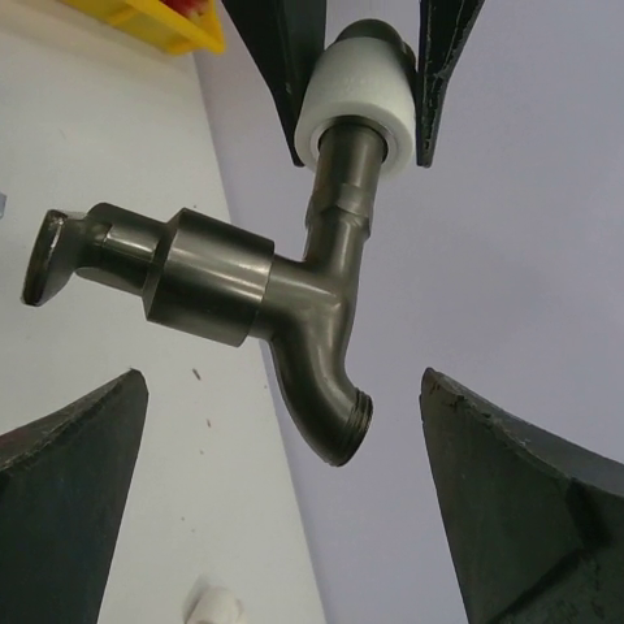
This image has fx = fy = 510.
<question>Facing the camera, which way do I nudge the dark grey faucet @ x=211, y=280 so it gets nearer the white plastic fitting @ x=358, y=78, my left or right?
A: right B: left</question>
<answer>B</answer>
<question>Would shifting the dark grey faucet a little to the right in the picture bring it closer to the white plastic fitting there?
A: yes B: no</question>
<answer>A</answer>
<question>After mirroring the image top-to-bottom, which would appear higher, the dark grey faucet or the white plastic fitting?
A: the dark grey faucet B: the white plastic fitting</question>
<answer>A</answer>
